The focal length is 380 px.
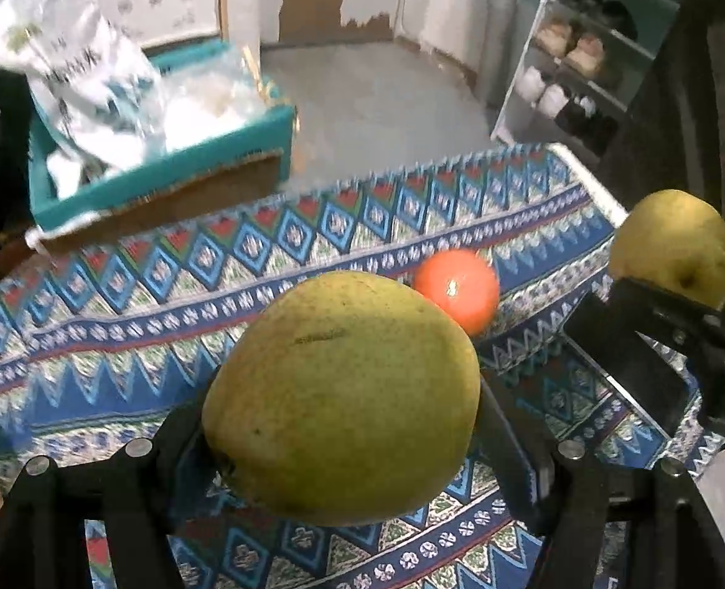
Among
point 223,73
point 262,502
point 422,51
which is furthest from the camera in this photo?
point 422,51

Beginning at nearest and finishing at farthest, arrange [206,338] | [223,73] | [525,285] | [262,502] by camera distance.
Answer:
[262,502] < [206,338] < [525,285] < [223,73]

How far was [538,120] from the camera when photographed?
3.117 feet

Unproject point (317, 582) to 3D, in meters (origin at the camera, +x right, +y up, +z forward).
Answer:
(-0.024, -0.169, 0.175)

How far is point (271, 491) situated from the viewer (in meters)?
0.07

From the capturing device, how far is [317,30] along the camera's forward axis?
134.4 centimetres

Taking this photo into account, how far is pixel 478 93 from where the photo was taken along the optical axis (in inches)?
49.99

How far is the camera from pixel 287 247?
28.6 cm

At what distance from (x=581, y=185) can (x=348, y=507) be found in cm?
44.9

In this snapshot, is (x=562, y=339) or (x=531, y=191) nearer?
(x=562, y=339)

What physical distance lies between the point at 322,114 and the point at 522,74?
61.9 centimetres

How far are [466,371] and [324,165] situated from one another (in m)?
0.92

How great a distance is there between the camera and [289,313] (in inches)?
3.13

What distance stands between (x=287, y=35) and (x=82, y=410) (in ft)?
5.27

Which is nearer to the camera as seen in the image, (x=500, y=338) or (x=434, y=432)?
(x=434, y=432)

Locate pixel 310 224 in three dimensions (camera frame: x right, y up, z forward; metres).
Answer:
(-0.041, 0.055, 0.297)

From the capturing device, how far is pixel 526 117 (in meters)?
0.99

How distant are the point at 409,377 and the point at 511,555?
21.4cm

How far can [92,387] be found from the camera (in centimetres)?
19.3

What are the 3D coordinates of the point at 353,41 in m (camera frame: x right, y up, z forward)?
(-0.033, 1.145, 1.464)

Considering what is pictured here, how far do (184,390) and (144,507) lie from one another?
0.621 feet

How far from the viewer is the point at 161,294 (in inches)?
9.77

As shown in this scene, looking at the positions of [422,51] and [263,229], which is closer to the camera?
[263,229]
